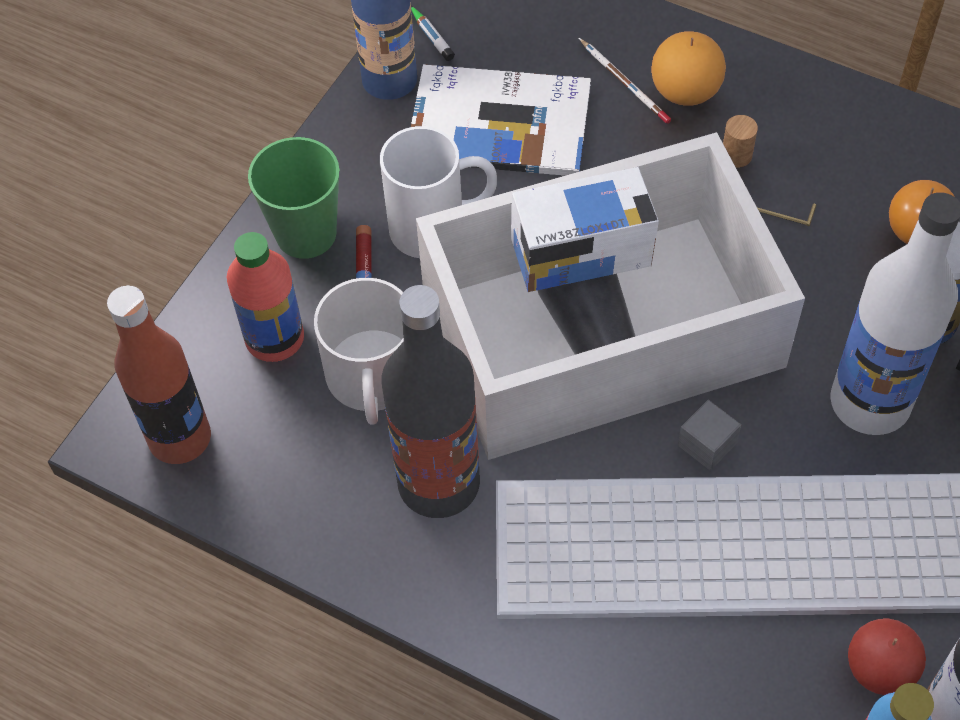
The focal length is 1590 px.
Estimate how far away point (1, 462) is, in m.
2.199
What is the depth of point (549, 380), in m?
1.384
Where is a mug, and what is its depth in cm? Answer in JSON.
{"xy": [358, 333], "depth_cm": 154.2}
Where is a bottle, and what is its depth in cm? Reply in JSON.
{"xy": [899, 325], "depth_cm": 131.8}
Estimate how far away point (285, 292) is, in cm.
145.5
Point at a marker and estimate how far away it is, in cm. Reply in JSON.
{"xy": [433, 35], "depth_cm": 172.9}
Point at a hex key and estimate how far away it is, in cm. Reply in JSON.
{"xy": [791, 218], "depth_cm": 160.0}
